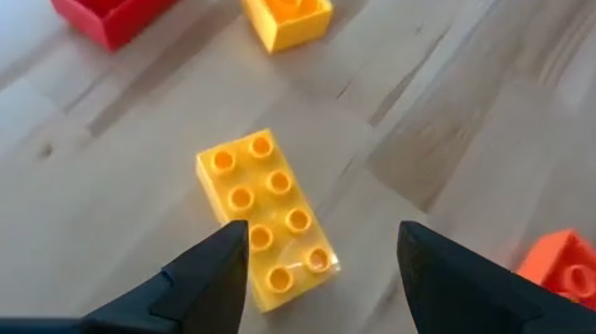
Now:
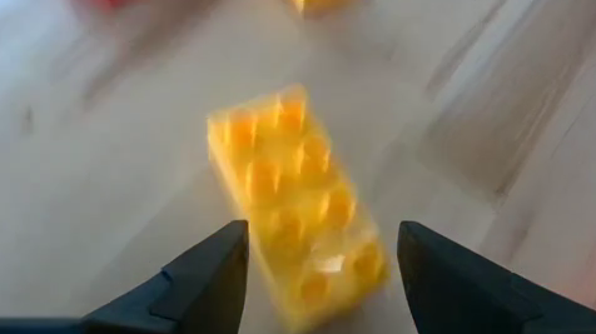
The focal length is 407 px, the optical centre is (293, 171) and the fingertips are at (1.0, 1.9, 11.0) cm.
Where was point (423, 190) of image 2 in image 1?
[368, 204]
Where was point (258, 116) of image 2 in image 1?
[237, 151]
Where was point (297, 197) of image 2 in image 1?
[268, 212]
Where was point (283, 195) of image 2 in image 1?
[257, 211]
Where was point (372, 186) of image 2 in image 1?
[326, 201]
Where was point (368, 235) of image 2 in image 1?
[322, 240]
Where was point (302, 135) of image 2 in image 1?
[271, 165]
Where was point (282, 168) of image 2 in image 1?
[256, 190]
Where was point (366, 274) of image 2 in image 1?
[319, 269]
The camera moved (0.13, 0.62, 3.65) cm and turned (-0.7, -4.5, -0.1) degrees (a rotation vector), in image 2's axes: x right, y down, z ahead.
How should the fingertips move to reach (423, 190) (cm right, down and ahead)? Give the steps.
Match in image 1: (368, 204)
Lens distortion: small
Corrected for the turn = (368, 204) rotated by (0.7, 4.5, 0.1) degrees = (401, 200)
Disparity in x = 401 - 423 = -22 px
Pixels from centre = 401 - 293 = 108 px
Depth = (focal length × move right - pixels from centre × move ahead) / disparity = (407 × 0.13 - 108 × 3.65) / (-22) = (52.91 - 394.2) / (-22) = -341.29 / (-22) = 15.5 cm
Right of the camera = (x - centre x) × depth / focal length = (423 - 293) × 15.5 / 407 = 5.0 cm
Down from the camera = (y - centre y) × depth / focal length = (190 - 171) × 15.5 / 407 = 0.7 cm
From the fingertips = (right, down, depth) - fingertips = (5.0, 0.7, 15.5) - (1.0, 1.9, 11.0) = (4.0, -1.2, 4.5) cm
If I closed now, would that point be between the fingertips? no
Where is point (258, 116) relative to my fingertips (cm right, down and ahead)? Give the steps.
Match in image 1: (237, 151)
Lens distortion: small
Corrected for the turn = (237, 151) rotated by (0.7, 4.5, 0.1) degrees = (269, 146)
Disparity in y = 146 - 116 = 30 px
Pixels from centre = 146 - 171 = -25 px
Depth = (focal length × move down - pixels from centre × move ahead) / disparity = (407 × 0.62 - (-25) × 3.65) / 30 = (252.34 - (-91.25)) / 30 = 343.59 / 30 = 11.5 cm
Right of the camera = (x - centre x) × depth / focal length = (258 - 293) × 11.5 / 407 = -1.0 cm
Down from the camera = (y - centre y) × depth / focal length = (116 - 171) × 11.5 / 407 = -1.6 cm
From the fingertips = (right, down, depth) - fingertips = (-1.0, -1.6, 11.5) - (1.0, 1.9, 11.0) = (-2.0, -3.5, 0.5) cm
If I closed now, would that point be between the fingertips? no
